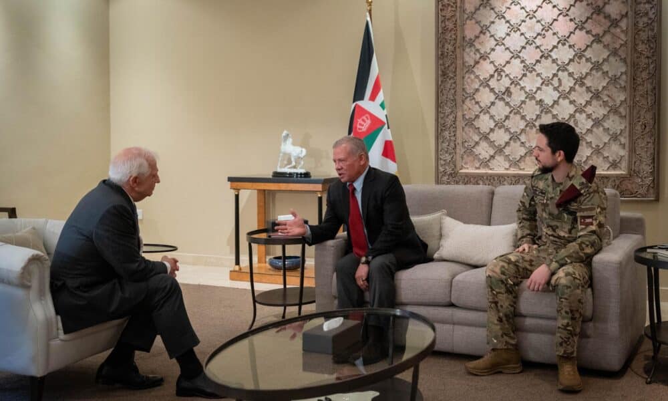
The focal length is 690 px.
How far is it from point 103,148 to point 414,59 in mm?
3114

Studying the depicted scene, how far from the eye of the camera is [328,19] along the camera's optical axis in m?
5.61

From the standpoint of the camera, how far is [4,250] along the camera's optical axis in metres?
2.69

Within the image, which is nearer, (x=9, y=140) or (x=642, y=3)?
(x=642, y=3)

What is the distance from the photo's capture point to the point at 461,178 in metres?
5.14

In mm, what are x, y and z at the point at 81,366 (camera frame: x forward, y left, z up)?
(3324, 1224, -803)

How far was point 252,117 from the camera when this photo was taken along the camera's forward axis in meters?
5.97

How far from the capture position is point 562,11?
4750mm

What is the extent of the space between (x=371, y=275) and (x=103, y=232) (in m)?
1.33

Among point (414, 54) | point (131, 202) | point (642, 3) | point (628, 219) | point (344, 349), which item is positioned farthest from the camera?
point (414, 54)

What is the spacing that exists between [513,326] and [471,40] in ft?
8.49

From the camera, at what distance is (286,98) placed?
5820mm

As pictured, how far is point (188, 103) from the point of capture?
6.23 metres

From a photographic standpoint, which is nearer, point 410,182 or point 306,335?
point 306,335

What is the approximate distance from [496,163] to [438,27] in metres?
1.11

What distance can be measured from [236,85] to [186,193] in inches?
43.5

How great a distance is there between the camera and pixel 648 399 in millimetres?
2797

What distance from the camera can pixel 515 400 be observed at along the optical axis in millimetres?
2795

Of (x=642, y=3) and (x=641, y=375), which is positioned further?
(x=642, y=3)

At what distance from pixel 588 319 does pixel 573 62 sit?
7.55ft

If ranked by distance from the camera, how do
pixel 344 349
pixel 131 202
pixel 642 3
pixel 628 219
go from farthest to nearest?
1. pixel 642 3
2. pixel 628 219
3. pixel 131 202
4. pixel 344 349

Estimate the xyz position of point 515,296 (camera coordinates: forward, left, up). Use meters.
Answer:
(3.16, -0.83, -0.44)

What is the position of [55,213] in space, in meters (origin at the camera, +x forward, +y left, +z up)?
(5.98, 2.43, -0.11)
